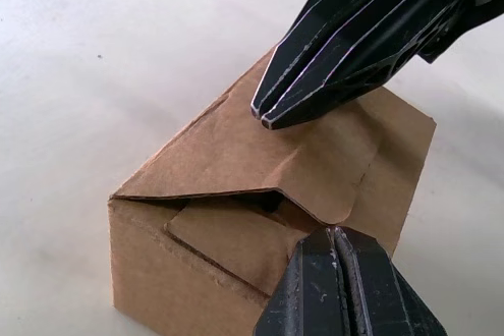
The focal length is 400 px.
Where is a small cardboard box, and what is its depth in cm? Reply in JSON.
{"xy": [209, 220], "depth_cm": 9.9}
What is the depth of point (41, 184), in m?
0.153
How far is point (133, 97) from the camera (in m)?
0.196
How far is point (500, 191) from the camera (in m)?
0.228
